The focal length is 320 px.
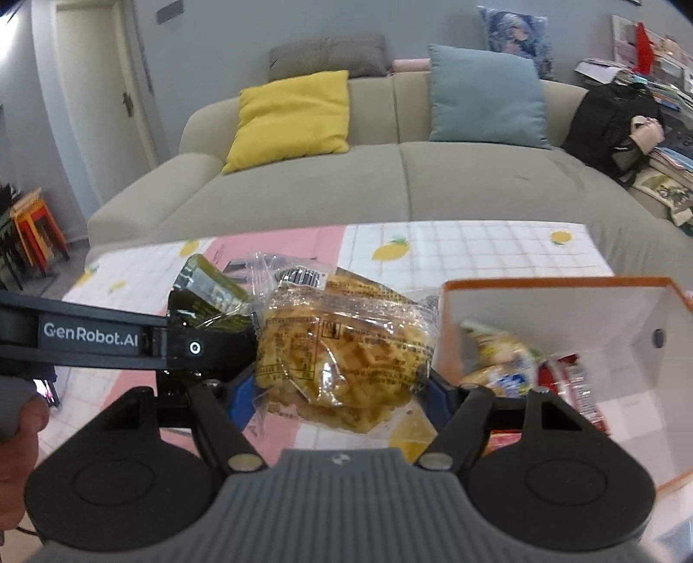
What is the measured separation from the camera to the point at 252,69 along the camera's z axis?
1.22m

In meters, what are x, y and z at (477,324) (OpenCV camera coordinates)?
(0.131, 0.031, 0.299)

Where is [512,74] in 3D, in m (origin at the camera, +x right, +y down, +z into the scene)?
(0.622, -0.802, 0.867)

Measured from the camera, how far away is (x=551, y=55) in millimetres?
904

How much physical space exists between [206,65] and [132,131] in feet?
5.63

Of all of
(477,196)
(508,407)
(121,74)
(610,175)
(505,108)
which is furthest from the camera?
(121,74)

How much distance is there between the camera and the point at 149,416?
0.07m

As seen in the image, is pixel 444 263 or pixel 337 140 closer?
pixel 444 263

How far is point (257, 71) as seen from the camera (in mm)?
1225

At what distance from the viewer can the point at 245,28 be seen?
108.3cm

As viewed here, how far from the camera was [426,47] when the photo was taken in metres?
1.07

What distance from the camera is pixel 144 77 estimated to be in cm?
205.7

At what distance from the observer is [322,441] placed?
289 mm

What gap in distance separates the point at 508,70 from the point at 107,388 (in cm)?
144.5

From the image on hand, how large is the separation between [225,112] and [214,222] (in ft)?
2.59

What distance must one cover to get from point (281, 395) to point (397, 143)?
4.022 ft

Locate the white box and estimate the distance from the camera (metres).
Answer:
(563, 303), 0.272 metres

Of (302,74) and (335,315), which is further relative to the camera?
(302,74)
